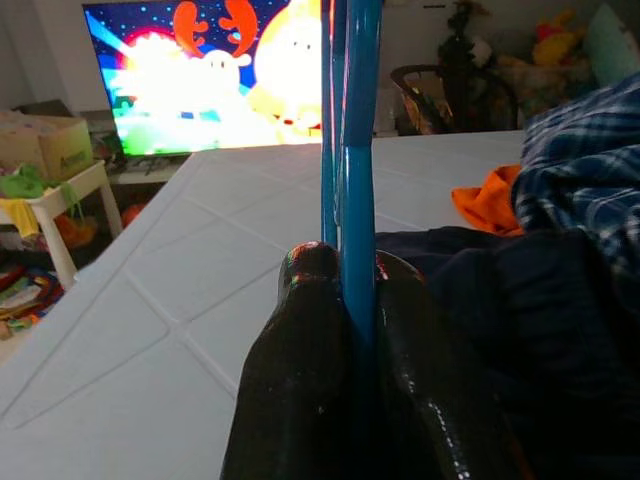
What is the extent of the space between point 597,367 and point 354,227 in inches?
4.00

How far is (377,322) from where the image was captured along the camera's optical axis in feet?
0.228

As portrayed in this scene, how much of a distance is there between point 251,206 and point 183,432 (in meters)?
0.288

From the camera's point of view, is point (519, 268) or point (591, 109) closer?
point (519, 268)

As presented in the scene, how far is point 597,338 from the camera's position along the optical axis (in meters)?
0.125

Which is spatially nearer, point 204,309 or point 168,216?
point 204,309

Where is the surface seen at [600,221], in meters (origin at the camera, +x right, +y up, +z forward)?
(0.101, 0.006, 0.149)

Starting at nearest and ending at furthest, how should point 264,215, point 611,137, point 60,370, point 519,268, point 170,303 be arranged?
point 519,268, point 611,137, point 60,370, point 170,303, point 264,215

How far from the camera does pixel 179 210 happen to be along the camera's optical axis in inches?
17.69

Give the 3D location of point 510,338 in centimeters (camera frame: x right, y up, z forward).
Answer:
(6.3, -3.4, 13.8)

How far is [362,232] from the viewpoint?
0.244 feet

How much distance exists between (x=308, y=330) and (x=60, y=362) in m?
0.244

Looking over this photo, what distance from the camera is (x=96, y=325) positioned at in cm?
27.0

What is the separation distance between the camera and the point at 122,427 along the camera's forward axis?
0.197 meters

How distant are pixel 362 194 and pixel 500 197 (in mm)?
285

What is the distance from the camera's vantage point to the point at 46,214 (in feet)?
4.792

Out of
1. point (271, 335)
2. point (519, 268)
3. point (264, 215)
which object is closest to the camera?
point (271, 335)

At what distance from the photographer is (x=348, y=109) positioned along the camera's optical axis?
0.078 m

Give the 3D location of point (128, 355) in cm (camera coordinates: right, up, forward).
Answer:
(-11.8, -7.1, 24.3)

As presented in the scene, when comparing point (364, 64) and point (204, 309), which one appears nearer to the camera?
point (364, 64)

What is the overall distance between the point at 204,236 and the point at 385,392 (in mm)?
351

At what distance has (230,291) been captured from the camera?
0.301 m

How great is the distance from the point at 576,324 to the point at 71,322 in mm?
294
